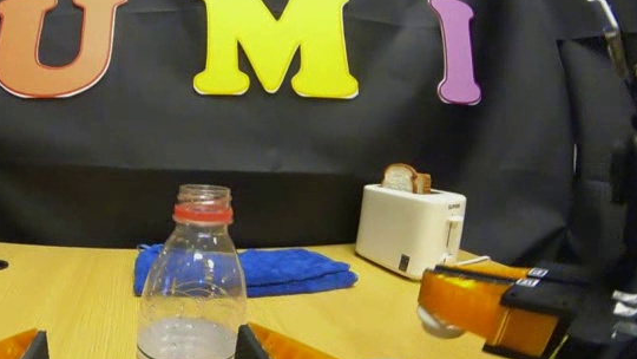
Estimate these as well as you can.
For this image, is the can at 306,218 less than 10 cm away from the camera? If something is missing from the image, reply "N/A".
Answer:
N/A
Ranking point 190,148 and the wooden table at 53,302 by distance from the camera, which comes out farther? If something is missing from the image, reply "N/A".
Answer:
point 190,148
